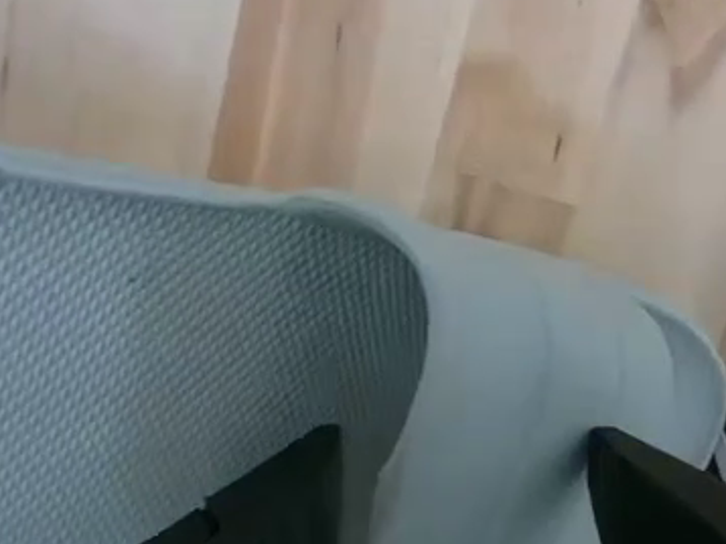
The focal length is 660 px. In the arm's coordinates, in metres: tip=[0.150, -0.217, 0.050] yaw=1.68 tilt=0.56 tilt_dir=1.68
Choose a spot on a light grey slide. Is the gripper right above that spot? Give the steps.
Light grey slide: pixel (57, 315)
Spot straight below the gripper: (468, 454)
Offset right in the picture ≈ -0.055 m
Offset up in the picture ≈ 0.026 m
Picture right, in the arm's axes = (cos(yaw), sin(yaw)) = (cos(1.68), sin(1.68)) = (-0.109, 0.994)
Picture up, in the arm's axes = (-sin(yaw), cos(yaw)) = (-0.994, -0.109)
Move = offset right · picture right + offset up · picture up = -0.055 · (-0.109, 0.994) + 0.026 · (-0.994, -0.109) = (-0.020, -0.058) m
Goal = tip + move = (0.150, -0.217) + (-0.020, -0.058) = (0.130, -0.275) m
Length of the move = √((-0.020)² + (-0.058)²) = 0.061 m
Lined up (within 0.02 m)? 0.061 ≥ 0.02, so no
